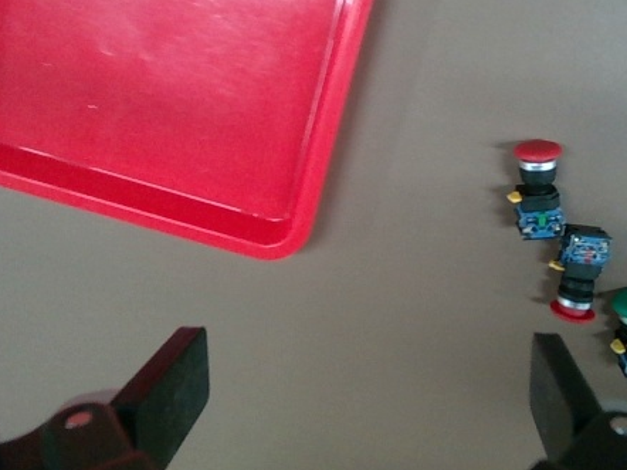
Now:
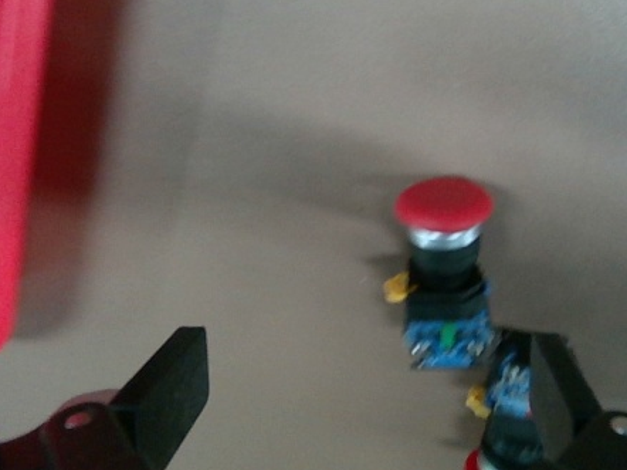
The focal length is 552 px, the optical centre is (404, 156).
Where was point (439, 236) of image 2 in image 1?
[536, 165]
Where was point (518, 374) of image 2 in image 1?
[579, 240]
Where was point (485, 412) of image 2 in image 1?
[561, 267]
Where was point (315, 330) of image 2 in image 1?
[463, 233]
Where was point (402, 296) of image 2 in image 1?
[518, 199]
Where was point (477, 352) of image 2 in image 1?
[557, 230]
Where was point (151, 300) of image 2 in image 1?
[371, 222]
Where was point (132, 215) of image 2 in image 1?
[366, 172]
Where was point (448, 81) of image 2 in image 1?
[534, 91]
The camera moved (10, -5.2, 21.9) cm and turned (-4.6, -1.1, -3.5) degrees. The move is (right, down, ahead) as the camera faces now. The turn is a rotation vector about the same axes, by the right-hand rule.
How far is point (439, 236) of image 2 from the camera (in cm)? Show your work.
Match in image 1: (536, 165)
Lens distortion: small
Without the rotation = (536, 165) rotated by (4.6, 1.1, 3.5) degrees = (548, 129)
Disparity in x = 548 - 439 = 109 px
Pixels from centre = 548 - 404 = 144 px
Depth = (focal length × move right - pixels from centre × move ahead) / disparity = (552 × 10 - 144 × 21.9) / 109 = (5520 - 3153.6) / 109 = 2366.4 / 109 = 21.7 cm
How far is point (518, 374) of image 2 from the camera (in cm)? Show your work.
Match in image 1: (579, 240)
Lens distortion: small
Without the rotation = (579, 240) rotated by (4.6, 1.1, 3.5) degrees = (585, 206)
Disparity in y = 206 - 374 = -168 px
Pixels from centre = 206 - 156 = 50 px
Depth = (focal length × move down - pixels from centre × move ahead) / disparity = (552 × (-5.2) - 50 × 21.9) / (-168) = (-2870.4 - 1095) / (-168) = -3965.4 / (-168) = 23.6 cm
